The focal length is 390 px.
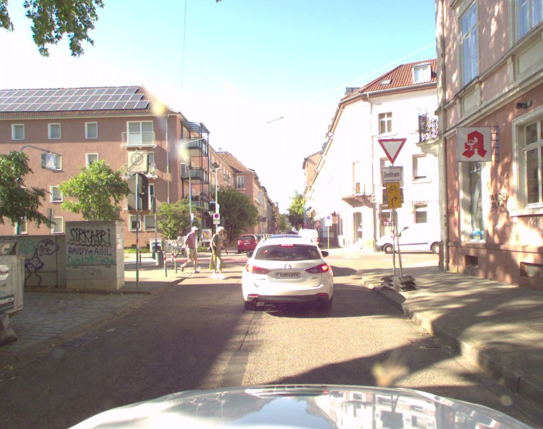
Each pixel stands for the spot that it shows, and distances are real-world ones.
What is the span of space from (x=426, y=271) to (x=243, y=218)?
3449 cm

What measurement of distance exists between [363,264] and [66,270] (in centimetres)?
1169

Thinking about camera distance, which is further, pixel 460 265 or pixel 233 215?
pixel 233 215

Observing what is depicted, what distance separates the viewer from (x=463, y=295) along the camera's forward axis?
306 inches

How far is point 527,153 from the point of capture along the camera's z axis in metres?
8.49

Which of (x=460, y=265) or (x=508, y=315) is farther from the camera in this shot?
(x=460, y=265)

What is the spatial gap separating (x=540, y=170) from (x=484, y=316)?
3.90m

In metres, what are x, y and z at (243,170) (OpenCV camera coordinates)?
(-4.92, -7.71, 72.41)

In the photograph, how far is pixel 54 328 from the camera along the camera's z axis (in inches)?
267

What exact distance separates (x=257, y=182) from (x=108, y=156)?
1786 inches

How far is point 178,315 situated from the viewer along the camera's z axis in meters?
7.78

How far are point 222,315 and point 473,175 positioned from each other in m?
8.35

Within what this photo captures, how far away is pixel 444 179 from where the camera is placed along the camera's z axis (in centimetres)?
1233

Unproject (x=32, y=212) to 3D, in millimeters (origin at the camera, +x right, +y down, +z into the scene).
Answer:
(-10081, -45, 17294)

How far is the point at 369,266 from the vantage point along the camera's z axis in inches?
640

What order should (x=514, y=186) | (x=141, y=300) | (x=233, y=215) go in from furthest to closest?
(x=233, y=215)
(x=141, y=300)
(x=514, y=186)

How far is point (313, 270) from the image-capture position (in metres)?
7.36

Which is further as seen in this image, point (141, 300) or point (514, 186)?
point (141, 300)

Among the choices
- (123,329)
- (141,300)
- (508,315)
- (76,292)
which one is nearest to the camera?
(508,315)

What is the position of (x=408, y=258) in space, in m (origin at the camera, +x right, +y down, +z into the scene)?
(7.20, 2.30, 20.28)

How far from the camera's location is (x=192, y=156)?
40393 mm

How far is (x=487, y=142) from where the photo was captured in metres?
9.34

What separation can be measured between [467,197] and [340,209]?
27415mm
